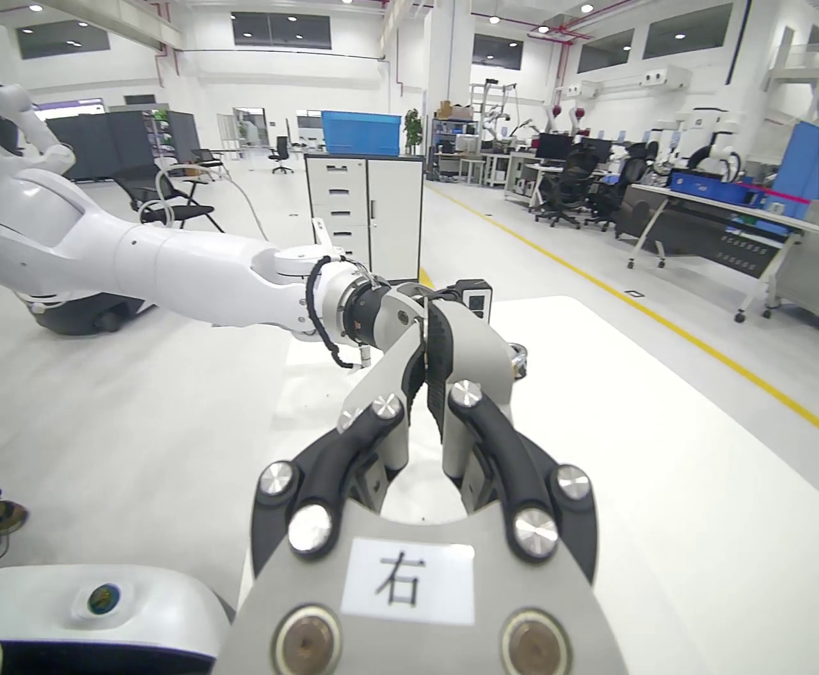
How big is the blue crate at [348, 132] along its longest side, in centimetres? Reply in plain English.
Taking its longest dimension, the blue crate at [348, 132] measures about 46.7 cm.
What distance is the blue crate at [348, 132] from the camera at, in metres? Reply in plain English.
The blue crate at [348, 132] has a depth from the camera of 1.834 m.
